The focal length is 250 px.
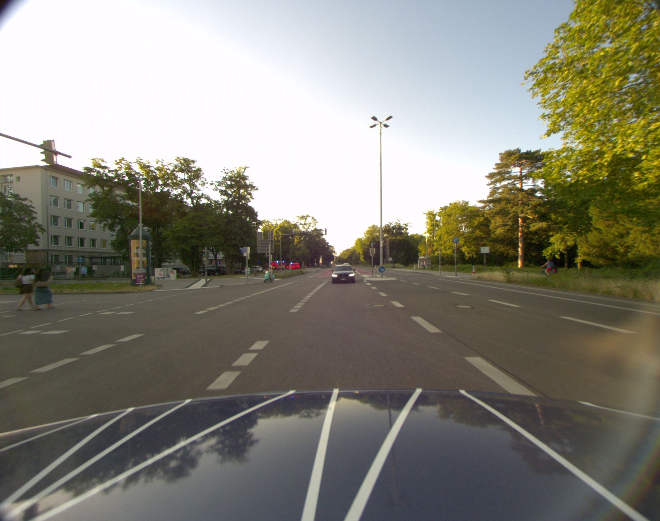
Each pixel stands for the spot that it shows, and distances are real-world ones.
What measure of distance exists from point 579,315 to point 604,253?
3943cm

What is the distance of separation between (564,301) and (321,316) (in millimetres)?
10484

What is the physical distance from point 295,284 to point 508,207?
2103 inches

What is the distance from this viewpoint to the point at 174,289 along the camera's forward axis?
65.7ft

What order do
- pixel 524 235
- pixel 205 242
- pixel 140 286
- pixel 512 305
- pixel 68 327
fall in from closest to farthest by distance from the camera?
pixel 68 327
pixel 512 305
pixel 140 286
pixel 205 242
pixel 524 235

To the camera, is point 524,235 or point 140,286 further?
point 524,235

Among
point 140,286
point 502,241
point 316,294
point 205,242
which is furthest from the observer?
point 502,241

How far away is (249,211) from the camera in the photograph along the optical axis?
3899cm

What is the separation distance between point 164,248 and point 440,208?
74.8 m

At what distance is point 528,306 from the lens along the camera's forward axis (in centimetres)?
871

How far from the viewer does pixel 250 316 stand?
809 centimetres

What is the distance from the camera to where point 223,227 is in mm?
34955

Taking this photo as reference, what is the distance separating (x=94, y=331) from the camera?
679 centimetres

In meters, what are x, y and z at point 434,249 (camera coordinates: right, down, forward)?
(29.45, -3.08, 68.28)

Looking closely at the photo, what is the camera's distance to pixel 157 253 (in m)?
44.8

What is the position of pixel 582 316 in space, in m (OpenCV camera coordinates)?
(7.73, 1.71, 7.24)

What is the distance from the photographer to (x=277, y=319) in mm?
7495

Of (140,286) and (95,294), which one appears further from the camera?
(140,286)

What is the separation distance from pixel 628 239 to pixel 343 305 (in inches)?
1504

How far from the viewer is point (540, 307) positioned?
27.8 feet

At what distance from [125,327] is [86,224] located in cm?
5537

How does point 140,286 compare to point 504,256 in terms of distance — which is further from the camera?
point 504,256

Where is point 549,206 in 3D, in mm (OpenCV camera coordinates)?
(48536, -11963, 53103)
